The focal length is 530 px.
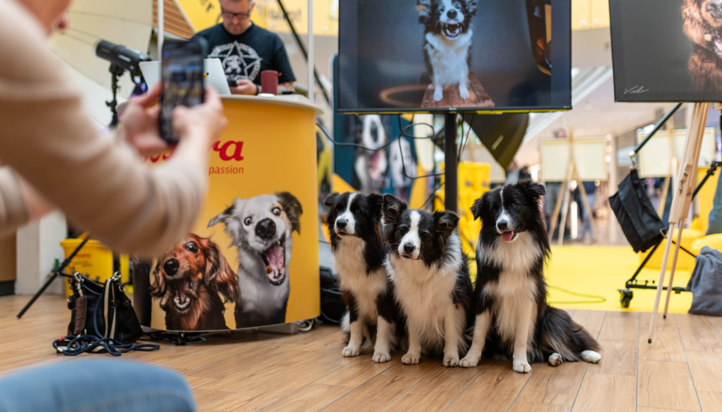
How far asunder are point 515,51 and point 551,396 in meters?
1.91

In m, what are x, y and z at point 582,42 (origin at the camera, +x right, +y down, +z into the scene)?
(3.53, -2.60, 8.39)

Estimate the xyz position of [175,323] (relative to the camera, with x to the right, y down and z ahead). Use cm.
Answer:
(-101, 63, 286)

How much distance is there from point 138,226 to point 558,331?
238 cm

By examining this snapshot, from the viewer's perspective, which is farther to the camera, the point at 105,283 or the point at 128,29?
the point at 128,29

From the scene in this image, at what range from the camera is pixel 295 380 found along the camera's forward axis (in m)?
2.26

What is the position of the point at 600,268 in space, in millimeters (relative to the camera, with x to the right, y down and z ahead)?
(2812, 737, 6184)

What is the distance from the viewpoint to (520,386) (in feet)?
7.04

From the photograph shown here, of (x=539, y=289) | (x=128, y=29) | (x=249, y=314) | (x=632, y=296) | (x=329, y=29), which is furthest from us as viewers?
(x=329, y=29)

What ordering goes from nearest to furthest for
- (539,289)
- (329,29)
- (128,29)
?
(539,289) < (128,29) < (329,29)

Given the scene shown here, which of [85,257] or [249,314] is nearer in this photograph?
[249,314]

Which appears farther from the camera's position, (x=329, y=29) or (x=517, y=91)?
(x=329, y=29)

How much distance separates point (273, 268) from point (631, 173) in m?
2.69

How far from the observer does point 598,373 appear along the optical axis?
2305 millimetres

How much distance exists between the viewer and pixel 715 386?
211 cm

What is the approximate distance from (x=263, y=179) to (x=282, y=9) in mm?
1969

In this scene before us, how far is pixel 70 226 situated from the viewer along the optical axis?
15.8 ft

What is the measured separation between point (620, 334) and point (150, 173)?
310 centimetres

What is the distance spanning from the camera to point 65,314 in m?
3.79

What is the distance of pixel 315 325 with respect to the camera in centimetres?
341

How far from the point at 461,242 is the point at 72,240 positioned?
11.2 ft

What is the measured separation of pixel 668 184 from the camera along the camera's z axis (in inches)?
320

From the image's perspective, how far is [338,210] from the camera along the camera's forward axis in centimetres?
277
